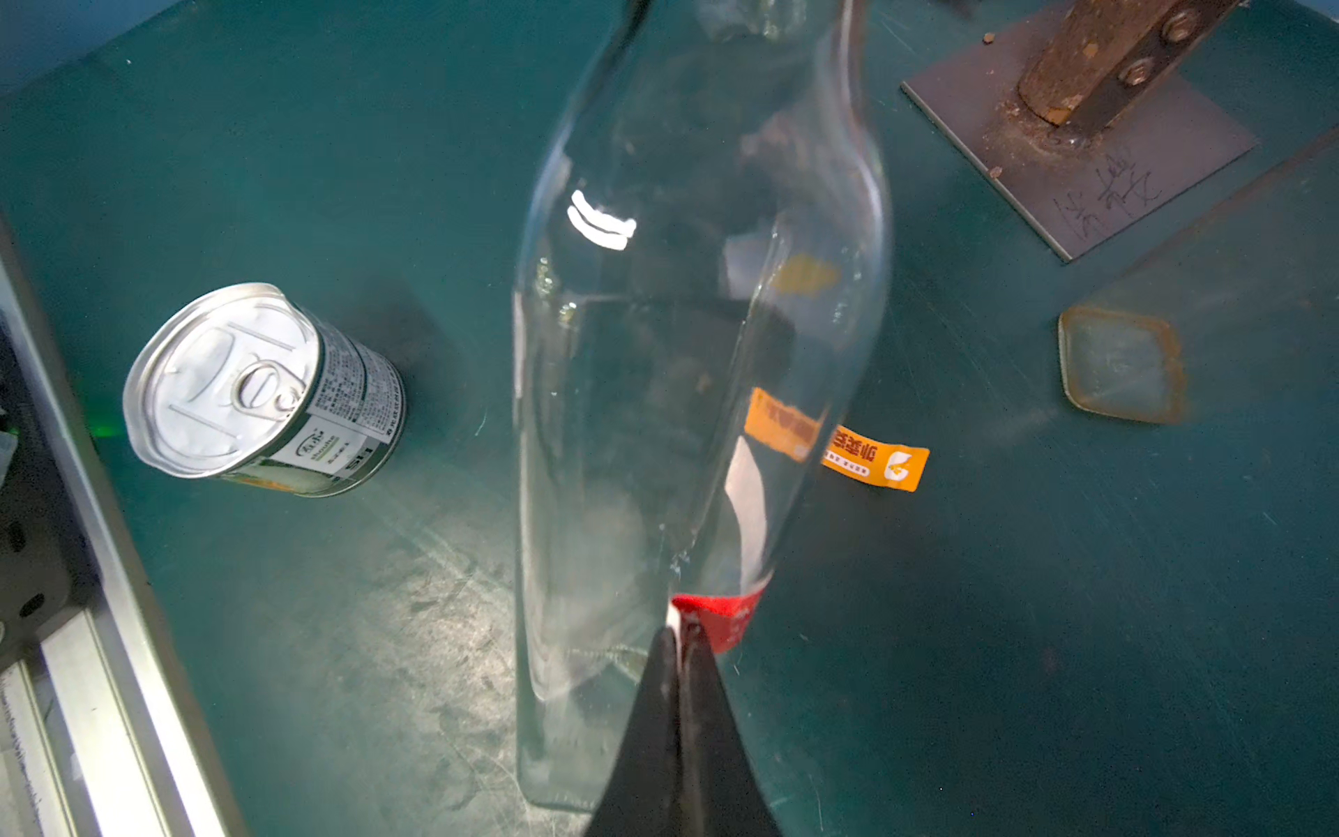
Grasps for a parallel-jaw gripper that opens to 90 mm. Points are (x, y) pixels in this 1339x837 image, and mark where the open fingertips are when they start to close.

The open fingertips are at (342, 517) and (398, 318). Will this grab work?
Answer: No

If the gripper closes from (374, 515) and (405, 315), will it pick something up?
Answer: No

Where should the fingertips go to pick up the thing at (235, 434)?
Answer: [[231, 498], [342, 317]]

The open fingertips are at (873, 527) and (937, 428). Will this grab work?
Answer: Yes

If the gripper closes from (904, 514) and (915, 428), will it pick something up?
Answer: Yes

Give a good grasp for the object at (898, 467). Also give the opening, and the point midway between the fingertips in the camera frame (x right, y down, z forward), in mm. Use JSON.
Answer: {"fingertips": [[893, 545], [916, 399]], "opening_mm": 69, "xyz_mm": [114, 33, 227]}

